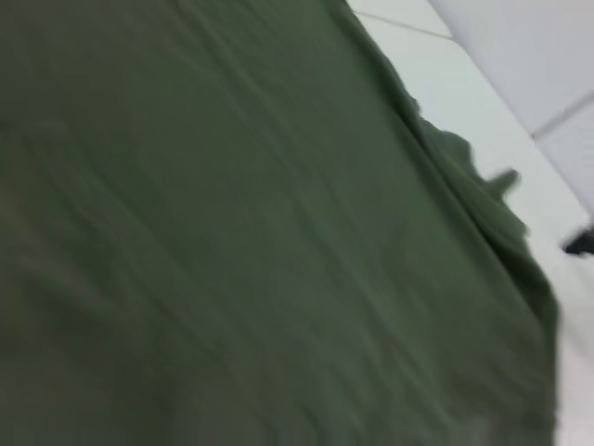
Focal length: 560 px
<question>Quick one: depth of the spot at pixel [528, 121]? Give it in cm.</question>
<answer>80.0 centimetres</answer>
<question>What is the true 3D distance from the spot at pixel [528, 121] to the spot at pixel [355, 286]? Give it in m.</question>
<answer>0.595 metres</answer>
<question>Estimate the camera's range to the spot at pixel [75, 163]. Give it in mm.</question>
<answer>238 millimetres</answer>
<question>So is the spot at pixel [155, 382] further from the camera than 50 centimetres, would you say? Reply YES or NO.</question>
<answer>NO</answer>
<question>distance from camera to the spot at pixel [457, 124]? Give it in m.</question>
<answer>0.618 metres</answer>
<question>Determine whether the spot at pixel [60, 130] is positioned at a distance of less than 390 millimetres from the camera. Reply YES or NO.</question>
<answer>YES</answer>
